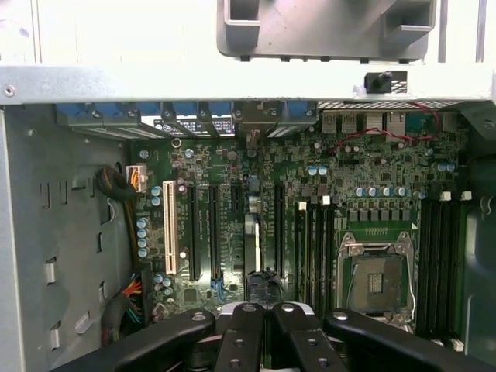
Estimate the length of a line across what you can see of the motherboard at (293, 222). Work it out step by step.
Actual size ≈ 30.9 cm
Opposite edges: (137, 222), (459, 222)
Size in pixels = 459 - 137 = 322 px
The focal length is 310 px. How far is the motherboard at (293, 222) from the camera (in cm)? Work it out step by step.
Depth = focal length * actual size / size in pixels = 310 * 30.9 / 322 = 29.7 cm
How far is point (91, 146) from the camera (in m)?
0.22
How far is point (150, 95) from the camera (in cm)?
13.5
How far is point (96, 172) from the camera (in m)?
0.23
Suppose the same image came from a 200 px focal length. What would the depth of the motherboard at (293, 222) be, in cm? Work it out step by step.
Depth = focal length * actual size / size in pixels = 200 * 30.9 / 322 = 19.2 cm
